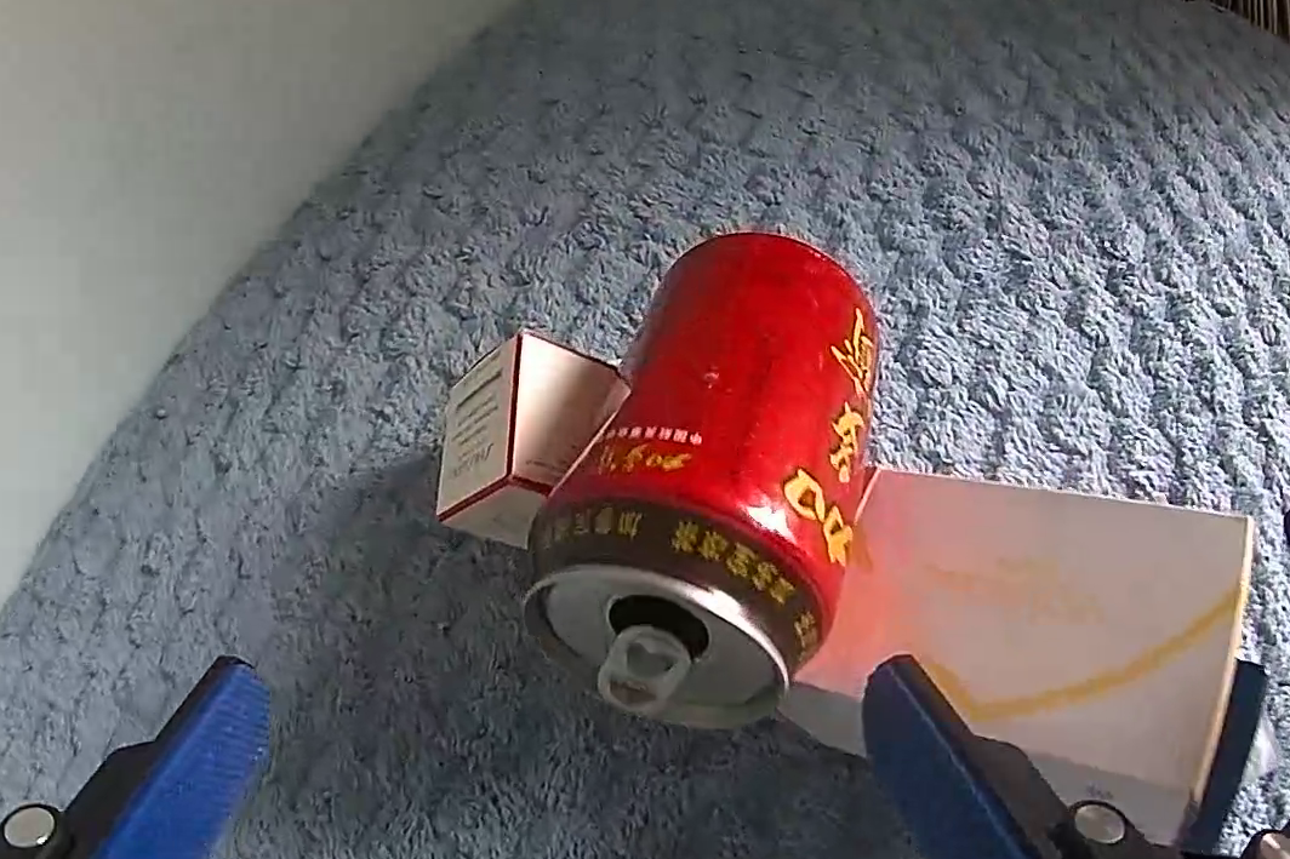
Looking at the picture, what's the actual width of the red drink can?
A. 19.0 cm B. 10.2 cm C. 35.1 cm D. 5.5 cm
Answer:
D. 5.5 cm
Depth reading at the red drink can?
A. 7.0 cm B. 13.1 cm
Answer:
B. 13.1 cm
camera to the blue fleecy cloth distance pls
A. 26.7 cm B. 50.0 cm
Answer:
A. 26.7 cm
